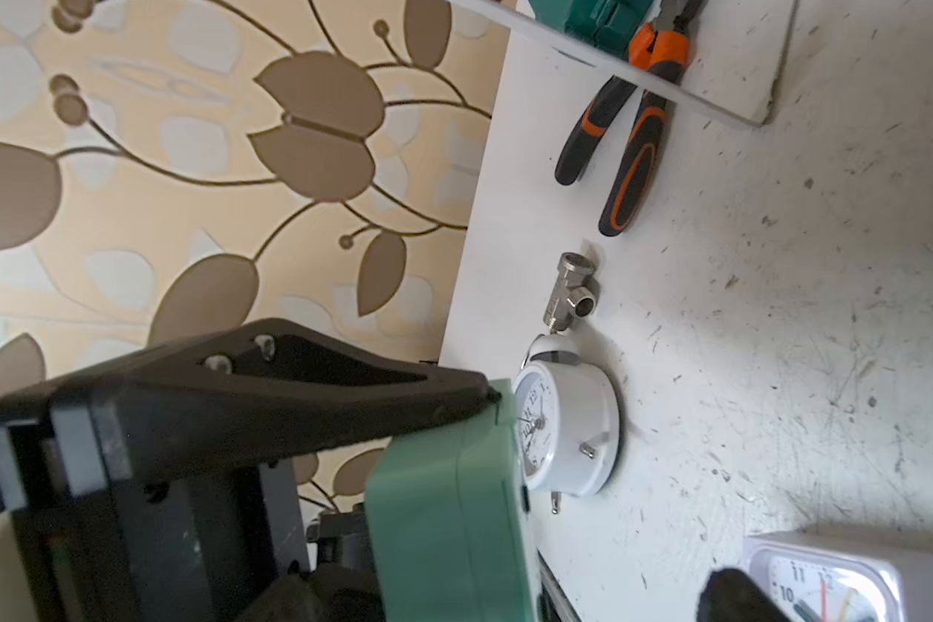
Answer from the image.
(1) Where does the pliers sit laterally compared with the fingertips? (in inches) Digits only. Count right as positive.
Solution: 3.6
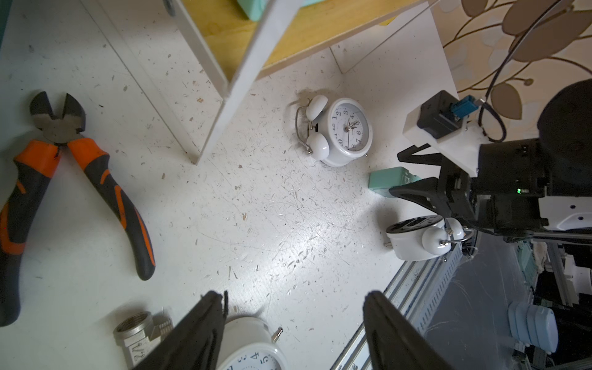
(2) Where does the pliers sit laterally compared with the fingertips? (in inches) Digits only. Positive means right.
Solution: -7.3
